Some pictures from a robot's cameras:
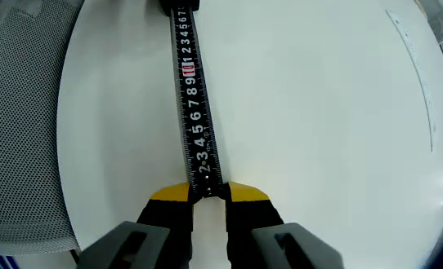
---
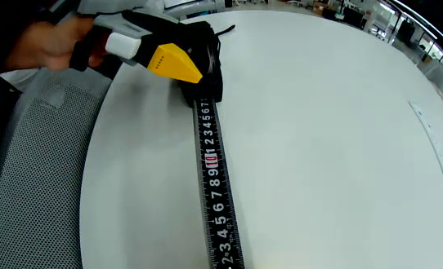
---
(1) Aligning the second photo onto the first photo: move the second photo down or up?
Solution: up
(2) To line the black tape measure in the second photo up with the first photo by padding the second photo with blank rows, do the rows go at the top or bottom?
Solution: bottom
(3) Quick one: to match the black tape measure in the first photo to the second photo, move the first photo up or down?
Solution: down
